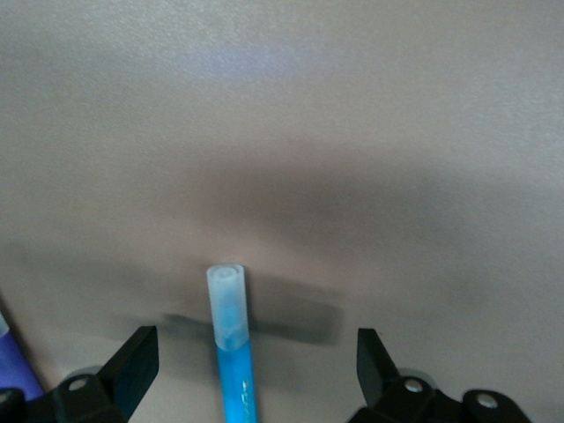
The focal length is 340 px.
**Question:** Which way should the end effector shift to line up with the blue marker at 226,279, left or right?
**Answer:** Left.

